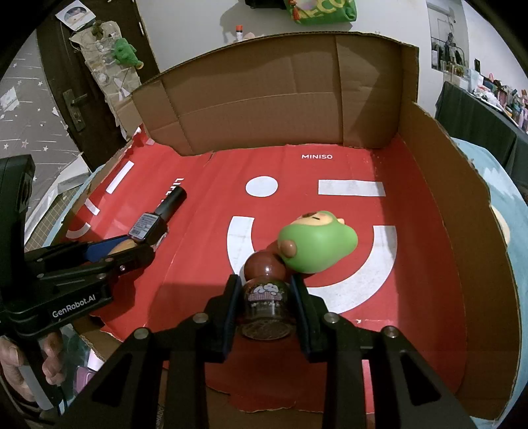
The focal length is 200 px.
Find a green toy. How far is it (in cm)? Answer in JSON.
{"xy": [316, 240], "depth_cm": 10.4}
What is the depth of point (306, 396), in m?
0.08
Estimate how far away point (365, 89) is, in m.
0.15
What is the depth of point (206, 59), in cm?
16.1
